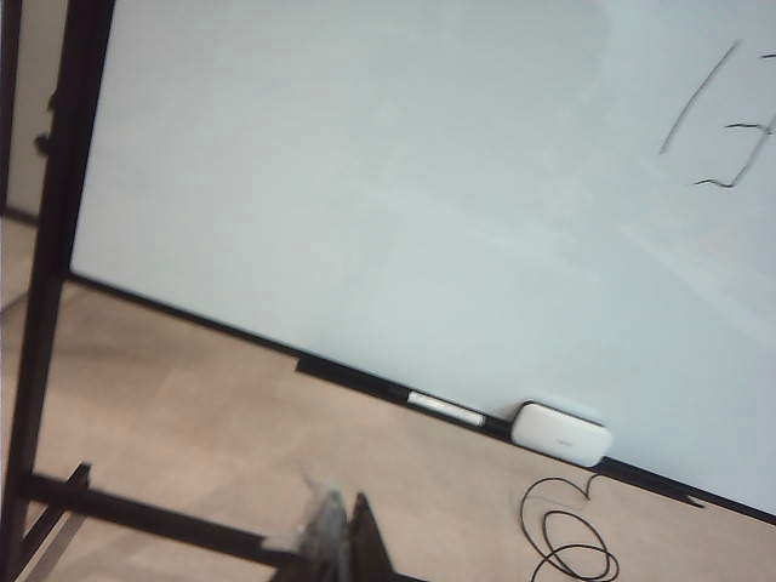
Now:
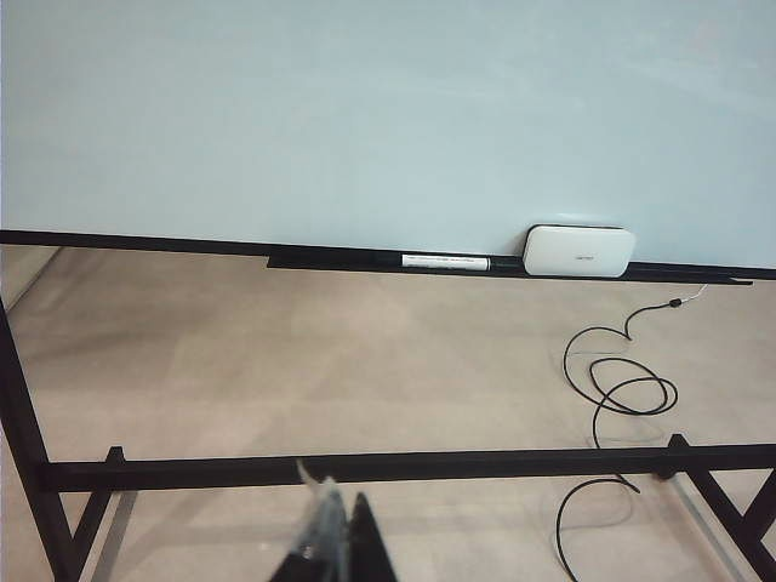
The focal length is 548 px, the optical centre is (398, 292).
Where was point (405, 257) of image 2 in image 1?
[412, 395]
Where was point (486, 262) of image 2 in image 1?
[480, 419]
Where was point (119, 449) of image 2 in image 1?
[87, 468]
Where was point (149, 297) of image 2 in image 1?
[156, 320]
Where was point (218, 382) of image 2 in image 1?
[195, 425]
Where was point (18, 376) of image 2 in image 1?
[42, 392]
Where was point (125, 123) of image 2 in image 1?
[223, 225]
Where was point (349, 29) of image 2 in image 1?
[426, 212]
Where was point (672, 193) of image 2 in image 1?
[652, 409]
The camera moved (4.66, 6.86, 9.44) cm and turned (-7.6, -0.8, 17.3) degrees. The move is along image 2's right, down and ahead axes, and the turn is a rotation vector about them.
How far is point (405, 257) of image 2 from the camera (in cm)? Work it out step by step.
In image 1: (412, 395)
Lens distortion: small
With the camera's turn undone = (412, 395) rotated by (7.6, 0.8, -17.3) degrees = (438, 312)
Shift in y = 312 − 257 = 55 px
Pixels from centre = 312 − 292 = 20 px
Depth = (focal length × move down − pixels from centre × move ahead) / shift = (548 × 6.86 − 20 × 9.44) / 55 = (3759.28 − 188.8) / 55 = 3570.48 / 55 = 64.9 cm
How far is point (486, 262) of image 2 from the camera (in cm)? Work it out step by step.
In image 1: (480, 419)
Lens distortion: small
With the camera's turn undone = (480, 419) rotated by (7.6, 0.8, -17.3) degrees = (509, 315)
Shift in y = 315 − 262 = 53 px
Pixels from centre = 315 − 292 = 23 px
Depth = (focal length × move down − pixels from centre × move ahead) / shift = (548 × 6.86 − 23 × 9.44) / 53 = (3759.28 − 217.12) / 53 = 3542.16 / 53 = 66.8 cm
